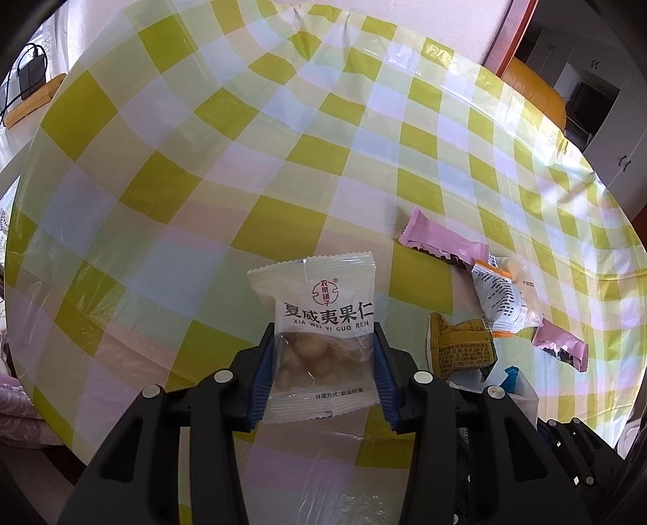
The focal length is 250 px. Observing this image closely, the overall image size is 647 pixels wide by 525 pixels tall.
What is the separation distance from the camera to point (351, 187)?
22.1 cm

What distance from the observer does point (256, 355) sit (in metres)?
0.092

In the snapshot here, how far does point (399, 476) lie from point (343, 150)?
11.56 inches

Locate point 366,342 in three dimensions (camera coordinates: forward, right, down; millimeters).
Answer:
(111, 20, 34)

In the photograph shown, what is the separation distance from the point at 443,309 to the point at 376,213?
0.324 ft

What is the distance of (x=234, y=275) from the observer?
0.154 m

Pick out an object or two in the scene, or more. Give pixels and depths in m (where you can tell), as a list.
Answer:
- checked tablecloth (202,161): 0.192 m
- orange chair (534,85)

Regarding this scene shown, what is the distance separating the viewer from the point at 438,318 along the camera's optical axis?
6.16 inches

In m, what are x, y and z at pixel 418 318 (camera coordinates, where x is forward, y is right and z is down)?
(0.164, 0.066, 0.035)

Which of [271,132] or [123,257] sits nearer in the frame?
[123,257]

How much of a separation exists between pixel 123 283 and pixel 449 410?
191 millimetres

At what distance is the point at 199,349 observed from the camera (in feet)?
0.409

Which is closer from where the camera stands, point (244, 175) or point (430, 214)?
point (244, 175)

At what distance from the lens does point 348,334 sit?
4.40 inches

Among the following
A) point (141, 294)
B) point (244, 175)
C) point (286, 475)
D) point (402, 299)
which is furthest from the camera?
point (244, 175)

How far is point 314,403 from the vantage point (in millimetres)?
98

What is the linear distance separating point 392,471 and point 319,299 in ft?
0.374

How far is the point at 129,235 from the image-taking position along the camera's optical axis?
14.4cm
